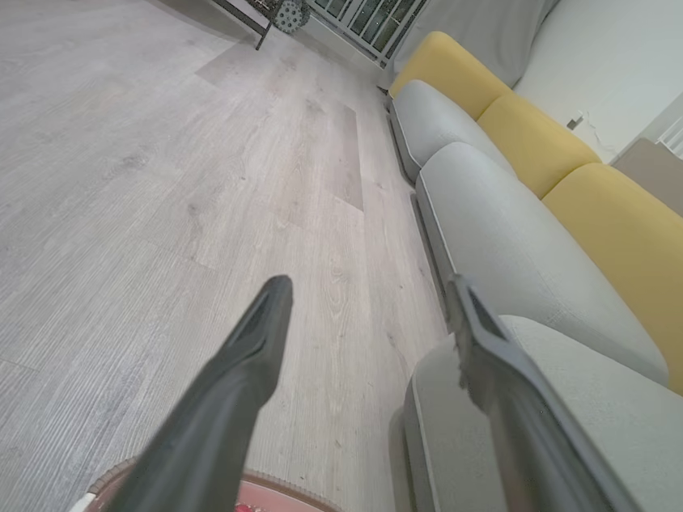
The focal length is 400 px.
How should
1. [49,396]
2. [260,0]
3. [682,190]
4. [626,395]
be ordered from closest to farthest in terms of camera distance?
[49,396] < [626,395] < [682,190] < [260,0]

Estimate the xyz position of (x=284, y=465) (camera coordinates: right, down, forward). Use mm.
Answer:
(-87, 322, 629)

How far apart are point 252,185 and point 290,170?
0.760 feet

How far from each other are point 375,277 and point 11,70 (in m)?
1.005

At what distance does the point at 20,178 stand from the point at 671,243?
177.4cm

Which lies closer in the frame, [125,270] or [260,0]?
[125,270]

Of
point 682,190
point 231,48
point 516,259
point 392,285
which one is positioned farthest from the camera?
point 231,48

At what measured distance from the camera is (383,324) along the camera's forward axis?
1023mm

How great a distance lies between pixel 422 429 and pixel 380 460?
119mm

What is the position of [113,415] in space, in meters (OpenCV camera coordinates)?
(-0.301, 0.211, 0.554)

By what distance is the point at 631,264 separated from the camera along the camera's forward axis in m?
1.331

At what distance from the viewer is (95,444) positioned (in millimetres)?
519

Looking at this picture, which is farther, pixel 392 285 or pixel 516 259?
pixel 392 285

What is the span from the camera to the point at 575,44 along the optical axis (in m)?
2.694

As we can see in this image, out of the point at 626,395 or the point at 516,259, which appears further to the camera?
the point at 516,259

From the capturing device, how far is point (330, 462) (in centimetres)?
67.3

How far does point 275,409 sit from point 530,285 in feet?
2.221

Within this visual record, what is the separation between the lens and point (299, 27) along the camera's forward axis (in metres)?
2.970

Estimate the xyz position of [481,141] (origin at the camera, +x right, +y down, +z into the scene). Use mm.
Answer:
(723, -600, 1981)

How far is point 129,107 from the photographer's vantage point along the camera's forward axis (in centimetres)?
107.5

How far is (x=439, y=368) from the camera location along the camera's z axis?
699 mm

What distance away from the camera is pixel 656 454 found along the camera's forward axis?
1.703 feet

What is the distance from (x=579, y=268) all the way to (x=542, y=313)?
347mm
